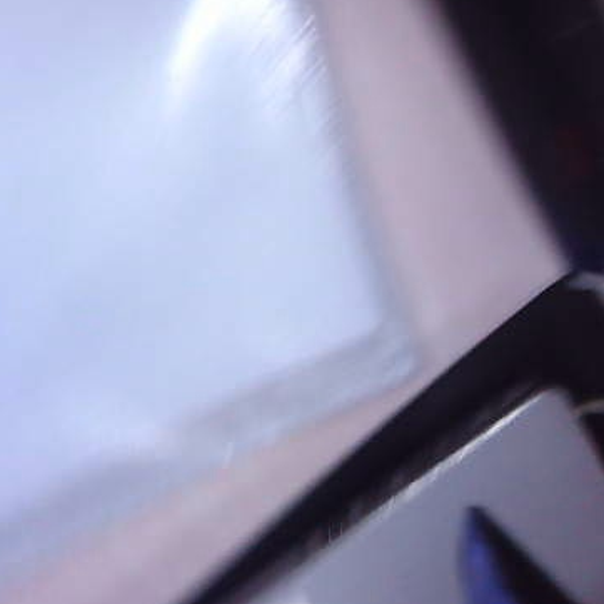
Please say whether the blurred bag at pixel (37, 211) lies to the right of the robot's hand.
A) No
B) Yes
A)
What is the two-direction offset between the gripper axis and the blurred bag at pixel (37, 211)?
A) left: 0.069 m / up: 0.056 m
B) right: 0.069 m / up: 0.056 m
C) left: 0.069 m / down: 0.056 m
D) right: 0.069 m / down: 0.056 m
C)
